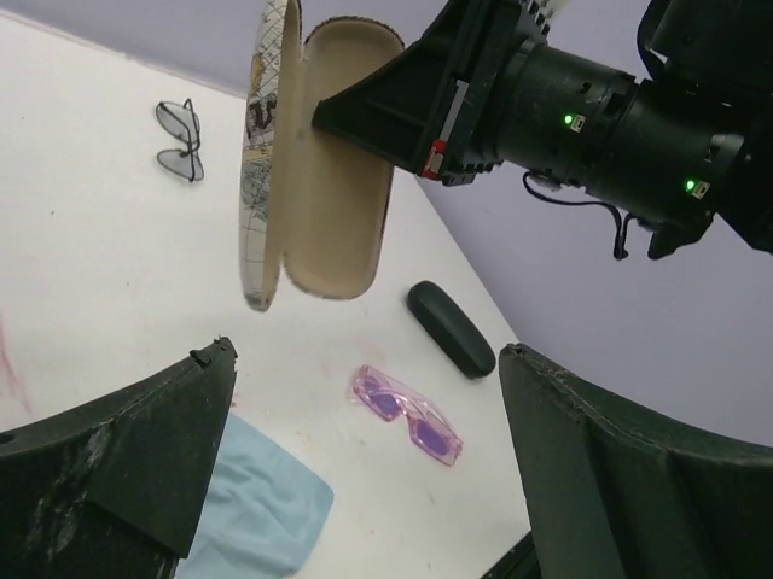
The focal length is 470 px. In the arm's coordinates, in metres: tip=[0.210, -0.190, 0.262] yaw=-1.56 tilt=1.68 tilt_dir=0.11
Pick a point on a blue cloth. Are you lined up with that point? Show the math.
Blue cloth: at (267, 506)
Where the gripper would land if lowered vertically: (115, 571)
Offset right in the picture ≈ 0.088 m
Offset up in the picture ≈ 0.064 m
Picture right, in the arm's axes = (cos(yaw), sin(yaw)) = (cos(-1.56), sin(-1.56)) = (0.011, -1.000)
Picture up, in the arm's axes = (-sin(yaw), cos(yaw)) = (1.000, 0.011)
Move = offset right · picture right + offset up · picture up = 0.088 · (0.011, -1.000) + 0.064 · (1.000, 0.011) = (0.065, -0.087) m
Goal = tip + move = (0.210, -0.190) + (0.065, -0.087) = (0.275, -0.277) m
Distance to move = √(0.065² + (-0.087)²) = 0.109 m
Lined up (within 0.02 m)? 0.109 ≥ 0.02, so no
